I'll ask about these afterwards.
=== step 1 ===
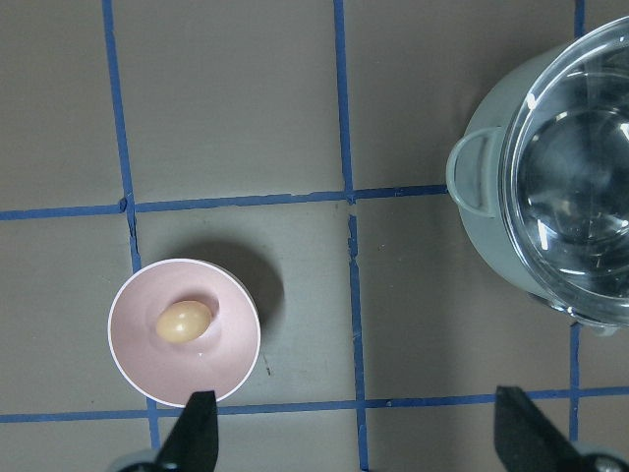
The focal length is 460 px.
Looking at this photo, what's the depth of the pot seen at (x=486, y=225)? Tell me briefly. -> 39.8 centimeters.
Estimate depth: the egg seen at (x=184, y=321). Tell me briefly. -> 47.0 centimeters or so.
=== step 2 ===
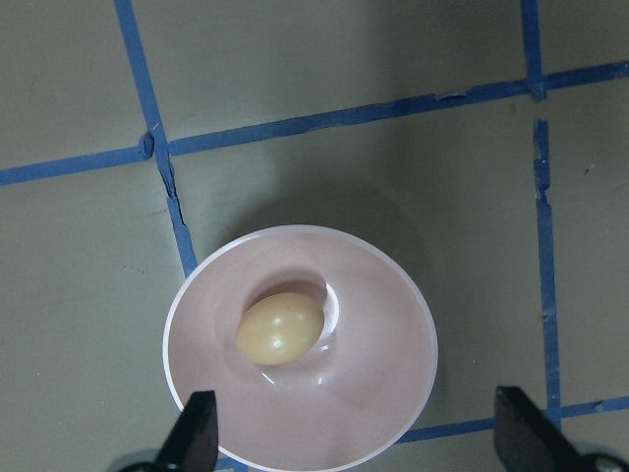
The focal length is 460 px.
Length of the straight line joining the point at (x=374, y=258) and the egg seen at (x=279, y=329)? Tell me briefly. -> Around 7.7 centimeters.
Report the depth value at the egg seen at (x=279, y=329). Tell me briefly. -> Looks like 27.7 centimeters.
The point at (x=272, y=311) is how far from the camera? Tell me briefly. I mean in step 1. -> It's about 50.9 centimeters away.
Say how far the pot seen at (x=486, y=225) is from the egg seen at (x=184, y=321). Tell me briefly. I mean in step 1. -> Estimated: 30.9 centimeters.
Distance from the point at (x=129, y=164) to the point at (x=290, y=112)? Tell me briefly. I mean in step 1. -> About 18.2 centimeters, straight-line.
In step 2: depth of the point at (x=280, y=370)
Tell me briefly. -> Approximately 31.3 centimeters.
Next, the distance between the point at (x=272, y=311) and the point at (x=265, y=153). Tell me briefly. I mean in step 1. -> I'd say 17.3 centimeters.
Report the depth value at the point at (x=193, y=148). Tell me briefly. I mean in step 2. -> I'd estimate 28.9 centimeters.
